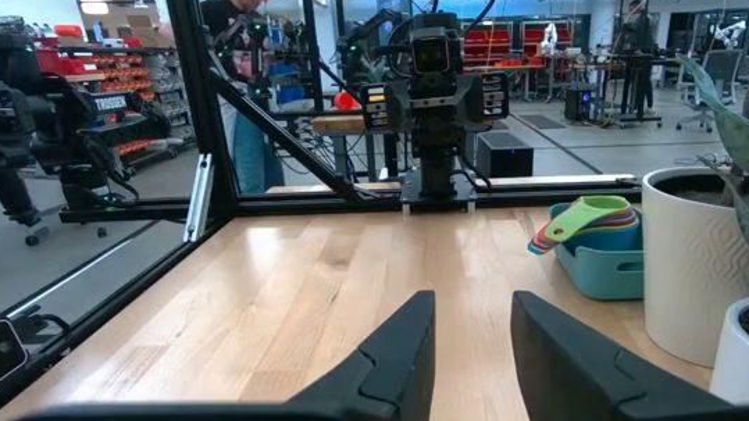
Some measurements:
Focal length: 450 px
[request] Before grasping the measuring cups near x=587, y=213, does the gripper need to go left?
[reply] no
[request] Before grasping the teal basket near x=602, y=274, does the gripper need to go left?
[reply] no
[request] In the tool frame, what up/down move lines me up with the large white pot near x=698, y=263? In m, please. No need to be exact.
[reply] 0.08 meters down
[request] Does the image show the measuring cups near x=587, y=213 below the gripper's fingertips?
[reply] no
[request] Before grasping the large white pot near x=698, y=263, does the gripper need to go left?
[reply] no
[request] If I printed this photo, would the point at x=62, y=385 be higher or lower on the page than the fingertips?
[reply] lower
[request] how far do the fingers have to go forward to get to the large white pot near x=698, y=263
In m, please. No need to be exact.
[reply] 0.21 meters
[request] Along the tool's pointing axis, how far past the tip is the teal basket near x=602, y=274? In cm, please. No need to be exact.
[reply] 32 centimeters
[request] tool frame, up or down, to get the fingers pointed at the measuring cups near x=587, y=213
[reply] down
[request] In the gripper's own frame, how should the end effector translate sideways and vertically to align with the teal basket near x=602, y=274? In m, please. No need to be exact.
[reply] 0.16 meters right, 0.13 meters down
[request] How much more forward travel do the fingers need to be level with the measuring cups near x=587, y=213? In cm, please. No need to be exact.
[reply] 36 centimeters
